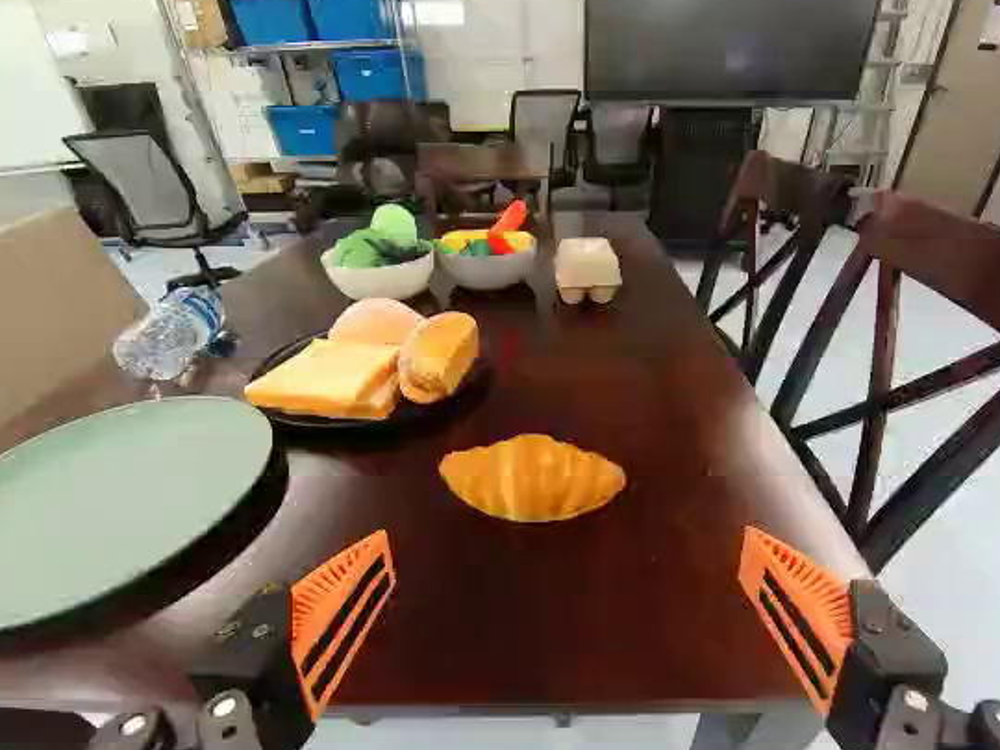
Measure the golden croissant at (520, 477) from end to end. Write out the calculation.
Real size ≈ 13.9 cm
Opposite edges: (443, 477), (625, 477)
Apparent size = 625 − 443 = 182 px
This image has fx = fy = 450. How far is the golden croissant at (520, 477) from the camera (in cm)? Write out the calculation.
Distance = focal length × real size / apparent size = 450 × 13.9 / 182 = 34.4 cm
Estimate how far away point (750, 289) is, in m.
1.000
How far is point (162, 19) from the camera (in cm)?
295.1
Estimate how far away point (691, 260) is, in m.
3.195
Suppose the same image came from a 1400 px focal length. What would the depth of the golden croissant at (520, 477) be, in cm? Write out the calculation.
Distance = focal length × real size / apparent size = 1400 × 13.9 / 182 = 106.9 cm
